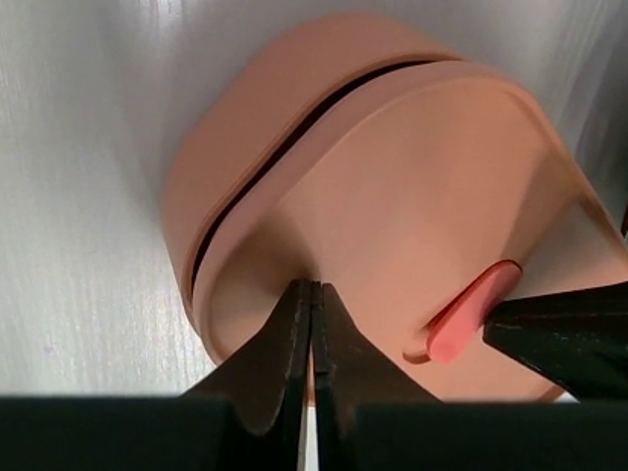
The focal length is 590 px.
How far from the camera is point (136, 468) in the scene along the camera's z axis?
31 millimetres

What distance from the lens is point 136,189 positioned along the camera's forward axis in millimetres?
172

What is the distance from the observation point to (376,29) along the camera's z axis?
154 mm

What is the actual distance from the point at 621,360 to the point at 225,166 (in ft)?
0.384

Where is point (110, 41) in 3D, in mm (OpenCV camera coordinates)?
(-50, -48, 145)

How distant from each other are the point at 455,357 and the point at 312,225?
0.274 ft

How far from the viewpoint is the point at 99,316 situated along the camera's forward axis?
194mm

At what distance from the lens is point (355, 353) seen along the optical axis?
0.314 ft

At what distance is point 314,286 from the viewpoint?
140 mm

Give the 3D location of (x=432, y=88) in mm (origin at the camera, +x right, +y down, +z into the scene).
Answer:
(26, -32, 128)

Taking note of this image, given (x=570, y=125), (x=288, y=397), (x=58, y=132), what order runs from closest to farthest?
(x=288, y=397), (x=58, y=132), (x=570, y=125)

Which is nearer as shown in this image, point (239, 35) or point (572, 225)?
point (239, 35)

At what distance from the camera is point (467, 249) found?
0.548ft

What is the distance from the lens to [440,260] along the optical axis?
0.541 ft

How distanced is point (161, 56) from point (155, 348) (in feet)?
0.350

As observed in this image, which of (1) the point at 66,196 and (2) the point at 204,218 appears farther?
(1) the point at 66,196

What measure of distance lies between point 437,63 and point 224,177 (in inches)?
2.20

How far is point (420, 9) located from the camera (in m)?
0.173

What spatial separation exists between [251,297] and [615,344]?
0.313 feet

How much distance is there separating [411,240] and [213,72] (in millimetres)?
70

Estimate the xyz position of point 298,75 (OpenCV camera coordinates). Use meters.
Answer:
(-0.004, -0.039, 0.144)

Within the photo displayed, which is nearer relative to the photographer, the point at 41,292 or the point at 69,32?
the point at 69,32

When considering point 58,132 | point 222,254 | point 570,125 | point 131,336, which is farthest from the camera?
point 570,125
